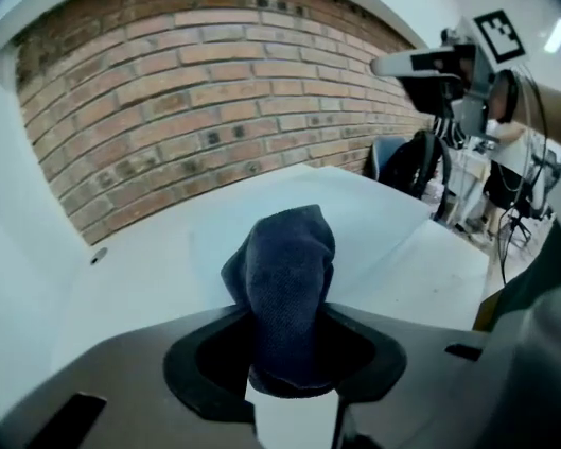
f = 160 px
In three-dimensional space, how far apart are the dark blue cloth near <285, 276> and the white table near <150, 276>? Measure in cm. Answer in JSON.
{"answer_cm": 28.6}
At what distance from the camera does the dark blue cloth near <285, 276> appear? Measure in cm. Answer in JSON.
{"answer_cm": 8.8}
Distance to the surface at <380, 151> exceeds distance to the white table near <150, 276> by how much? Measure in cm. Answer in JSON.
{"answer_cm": 48.9}
